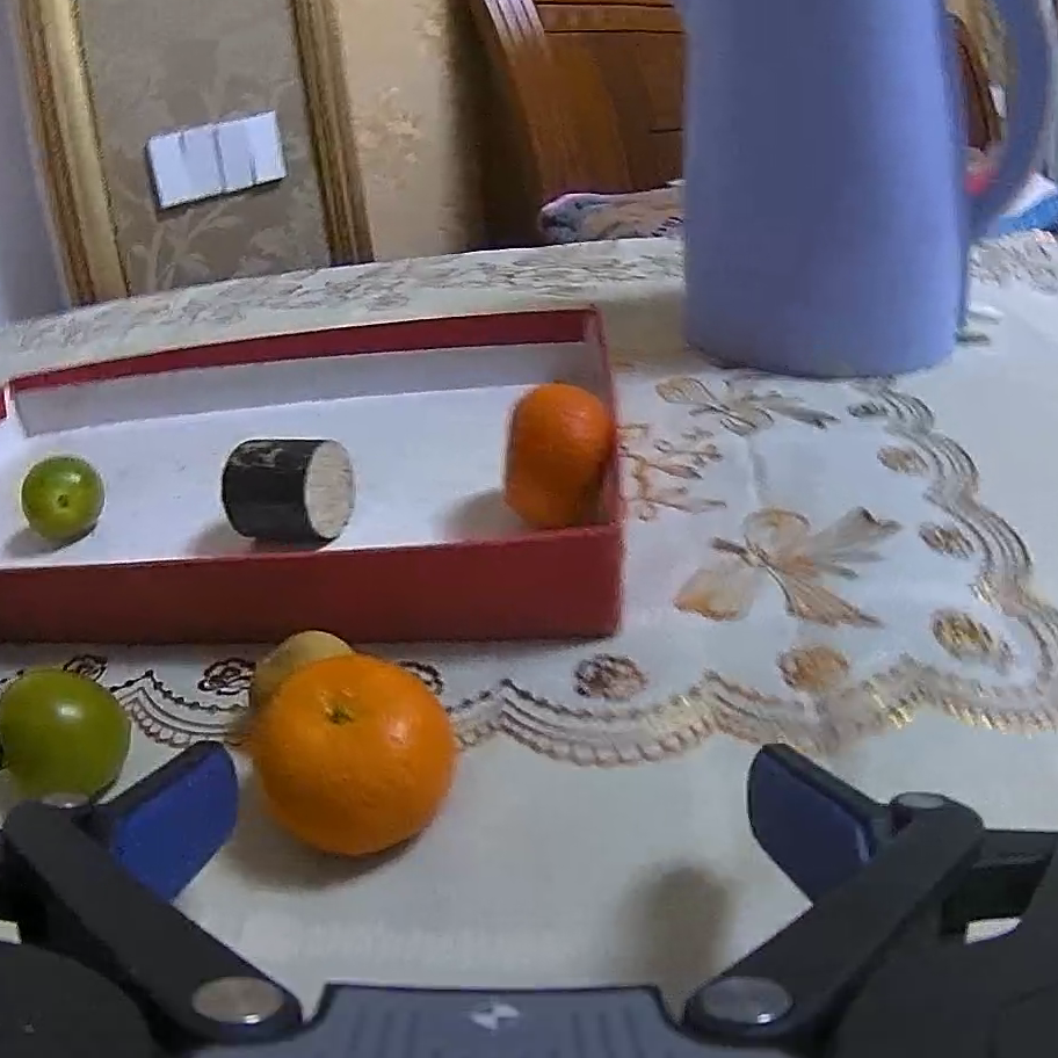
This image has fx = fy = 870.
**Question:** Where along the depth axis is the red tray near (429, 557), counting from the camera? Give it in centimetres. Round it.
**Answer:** 22

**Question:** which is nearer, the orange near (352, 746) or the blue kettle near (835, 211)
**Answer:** orange

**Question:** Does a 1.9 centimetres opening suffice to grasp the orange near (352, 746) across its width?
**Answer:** No

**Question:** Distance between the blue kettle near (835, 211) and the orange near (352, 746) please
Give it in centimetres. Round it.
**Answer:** 32

